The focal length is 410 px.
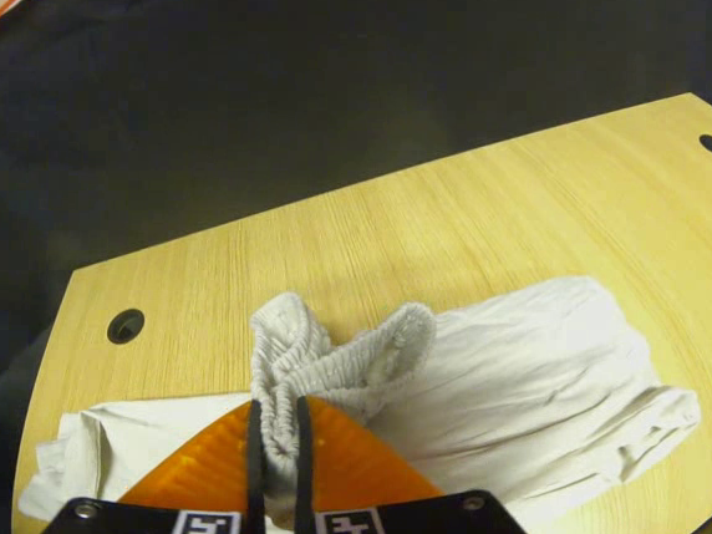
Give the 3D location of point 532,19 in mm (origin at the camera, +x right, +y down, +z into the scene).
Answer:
(215, -292, 330)

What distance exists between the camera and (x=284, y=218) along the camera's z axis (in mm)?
517

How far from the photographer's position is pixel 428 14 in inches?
12.16

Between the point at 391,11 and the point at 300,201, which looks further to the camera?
the point at 300,201

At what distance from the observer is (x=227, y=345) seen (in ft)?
1.310

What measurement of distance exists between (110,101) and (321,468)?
38.5 centimetres

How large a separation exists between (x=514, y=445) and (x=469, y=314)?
0.422ft

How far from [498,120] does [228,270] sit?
41.1 cm

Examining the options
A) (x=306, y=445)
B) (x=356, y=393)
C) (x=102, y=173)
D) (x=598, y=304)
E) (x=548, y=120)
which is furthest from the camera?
(x=548, y=120)

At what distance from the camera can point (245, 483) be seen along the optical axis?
8.4 cm

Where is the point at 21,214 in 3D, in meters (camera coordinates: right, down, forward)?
(-0.423, -0.067, 0.375)

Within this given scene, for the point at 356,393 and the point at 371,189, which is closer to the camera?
the point at 356,393

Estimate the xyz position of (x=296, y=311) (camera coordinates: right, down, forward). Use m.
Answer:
(-0.031, 0.027, 0.209)

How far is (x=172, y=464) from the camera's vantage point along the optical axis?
8.7 cm

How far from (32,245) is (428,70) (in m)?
0.580

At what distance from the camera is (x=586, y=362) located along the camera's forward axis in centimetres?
25.9

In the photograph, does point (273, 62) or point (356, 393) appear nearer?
point (356, 393)

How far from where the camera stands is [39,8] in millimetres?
181

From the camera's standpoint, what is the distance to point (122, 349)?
16.58 inches

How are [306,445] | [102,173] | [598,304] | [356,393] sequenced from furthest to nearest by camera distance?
1. [102,173]
2. [598,304]
3. [356,393]
4. [306,445]

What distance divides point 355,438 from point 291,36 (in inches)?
13.83

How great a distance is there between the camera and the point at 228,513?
6.5 centimetres

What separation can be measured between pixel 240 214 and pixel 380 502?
481mm
